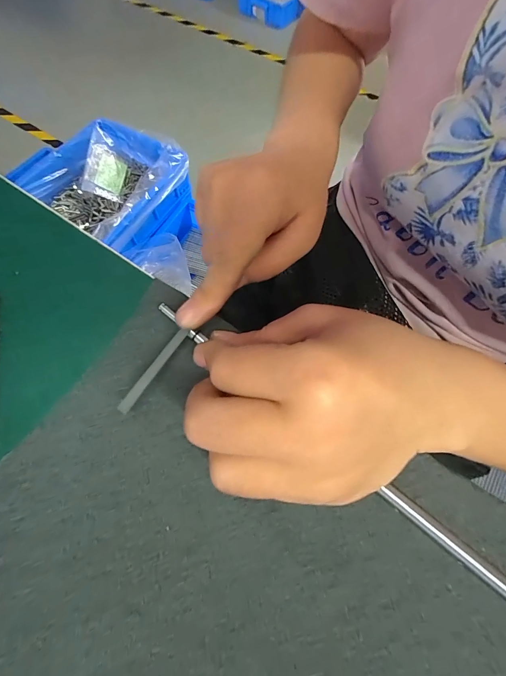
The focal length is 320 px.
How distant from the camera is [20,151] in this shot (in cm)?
108.5

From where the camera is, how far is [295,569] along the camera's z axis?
0.504 feet

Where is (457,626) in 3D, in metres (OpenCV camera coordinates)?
(0.082, 0.110, 0.152)

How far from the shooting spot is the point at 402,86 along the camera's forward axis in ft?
0.579

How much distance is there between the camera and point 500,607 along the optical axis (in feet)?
0.502

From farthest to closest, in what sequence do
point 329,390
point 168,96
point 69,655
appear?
point 168,96, point 69,655, point 329,390

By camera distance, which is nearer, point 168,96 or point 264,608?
point 264,608

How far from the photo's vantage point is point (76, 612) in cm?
14.4

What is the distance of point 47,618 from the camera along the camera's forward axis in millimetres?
143

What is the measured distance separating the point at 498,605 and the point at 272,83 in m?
2.012

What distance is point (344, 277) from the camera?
31.5cm

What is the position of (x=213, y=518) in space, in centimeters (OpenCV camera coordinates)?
(-1.8, 7.4, 15.6)

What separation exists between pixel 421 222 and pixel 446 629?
0.670ft

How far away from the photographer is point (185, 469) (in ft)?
0.524

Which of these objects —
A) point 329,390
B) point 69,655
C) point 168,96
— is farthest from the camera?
point 168,96

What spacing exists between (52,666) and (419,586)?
144mm

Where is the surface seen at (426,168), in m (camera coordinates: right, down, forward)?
(0.103, -0.104, 0.175)

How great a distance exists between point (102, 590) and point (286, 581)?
0.074m

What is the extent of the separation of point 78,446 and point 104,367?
37 mm

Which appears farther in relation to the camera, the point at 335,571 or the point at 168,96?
the point at 168,96

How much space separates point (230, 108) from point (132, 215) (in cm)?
134.1

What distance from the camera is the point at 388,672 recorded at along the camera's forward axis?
0.147 m

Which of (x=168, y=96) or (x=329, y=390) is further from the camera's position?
(x=168, y=96)
